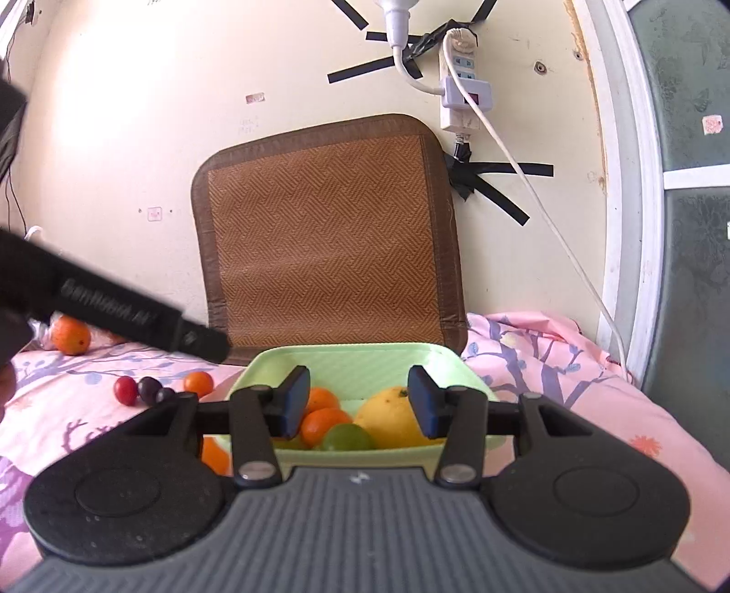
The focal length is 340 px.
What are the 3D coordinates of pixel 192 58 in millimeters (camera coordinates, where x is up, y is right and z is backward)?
(418, -292, -450)

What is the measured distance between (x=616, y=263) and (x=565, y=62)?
338mm

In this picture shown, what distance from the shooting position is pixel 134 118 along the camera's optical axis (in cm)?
48.2

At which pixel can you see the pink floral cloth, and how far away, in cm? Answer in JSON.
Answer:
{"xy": [570, 379], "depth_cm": 29.3}

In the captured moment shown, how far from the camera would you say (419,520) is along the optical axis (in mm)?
44

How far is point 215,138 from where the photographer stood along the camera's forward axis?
47.5 centimetres

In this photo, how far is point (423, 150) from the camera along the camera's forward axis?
42.5cm

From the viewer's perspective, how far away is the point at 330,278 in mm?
468

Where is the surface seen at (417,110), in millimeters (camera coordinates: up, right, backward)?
(260, 87, -433)

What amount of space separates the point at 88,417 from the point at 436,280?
44.2 cm

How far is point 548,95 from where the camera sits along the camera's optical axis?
402 mm

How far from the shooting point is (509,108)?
0.416m

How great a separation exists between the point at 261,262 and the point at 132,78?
49.1 cm

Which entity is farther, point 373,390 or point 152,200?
point 152,200

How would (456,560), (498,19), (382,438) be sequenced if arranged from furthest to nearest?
(498,19) > (382,438) > (456,560)

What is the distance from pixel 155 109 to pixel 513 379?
695 millimetres

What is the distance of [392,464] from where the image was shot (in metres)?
0.151

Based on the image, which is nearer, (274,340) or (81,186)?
(274,340)
